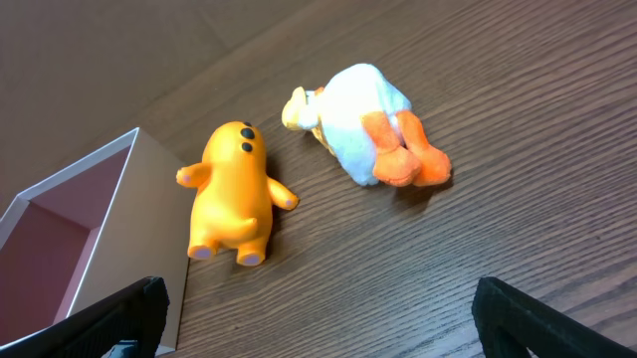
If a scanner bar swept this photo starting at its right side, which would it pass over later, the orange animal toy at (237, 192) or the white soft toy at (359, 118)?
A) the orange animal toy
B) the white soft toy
A) the orange animal toy
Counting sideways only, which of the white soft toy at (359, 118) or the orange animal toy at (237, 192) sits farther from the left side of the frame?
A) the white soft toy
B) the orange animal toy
A) the white soft toy
